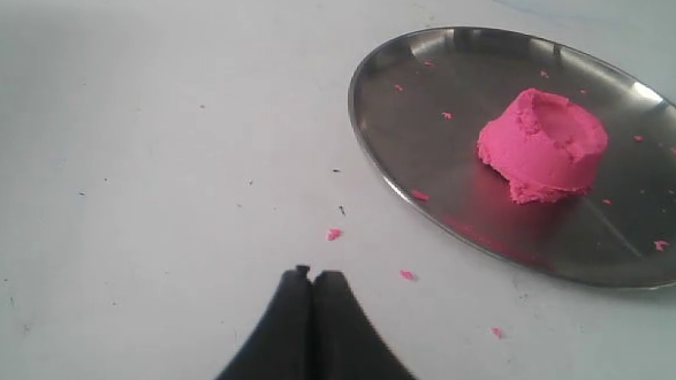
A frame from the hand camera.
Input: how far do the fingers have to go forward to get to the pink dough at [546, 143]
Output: The pink dough at [546, 143] is 21.6 cm ahead.
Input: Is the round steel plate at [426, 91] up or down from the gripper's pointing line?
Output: Move the gripper down.
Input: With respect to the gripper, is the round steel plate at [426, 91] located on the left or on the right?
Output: Hmm, right.
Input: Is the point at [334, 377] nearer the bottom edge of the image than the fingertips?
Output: Yes.
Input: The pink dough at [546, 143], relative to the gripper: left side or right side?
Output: Going by the photo, right.
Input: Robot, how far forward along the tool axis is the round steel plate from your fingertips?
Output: Still 31.7 cm.
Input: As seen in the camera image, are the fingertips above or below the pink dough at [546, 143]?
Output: In the camera image, the fingertips are below the pink dough at [546, 143].
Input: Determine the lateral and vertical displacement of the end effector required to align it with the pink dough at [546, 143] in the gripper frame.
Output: Move the gripper 13.9 cm right and 3.6 cm down.
